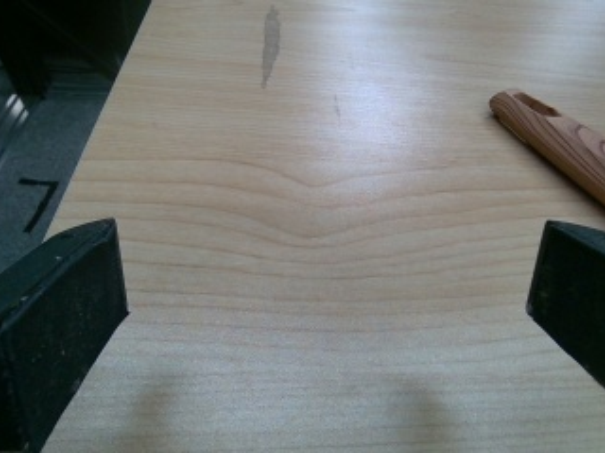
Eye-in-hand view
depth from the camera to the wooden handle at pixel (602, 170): 163 millimeters
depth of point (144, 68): 204 millimeters
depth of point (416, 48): 240 millimeters
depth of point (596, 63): 247 millimeters
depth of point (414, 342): 124 millimeters
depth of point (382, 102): 201 millimeters
